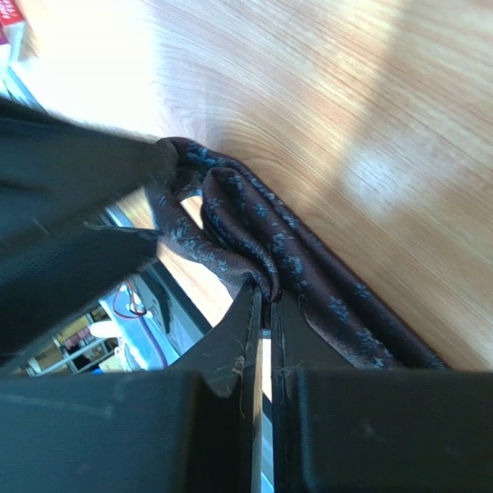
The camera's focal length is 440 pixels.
<question>Say the depth of the fabric near 257,244. (Unit: centimetres) Just the number.</question>
<answer>14.9</answer>
<question>The fabric near 257,244 sideways from the fingers: how far in centimetres? Just the number. Count left as positive.</question>
<answer>0.4</answer>
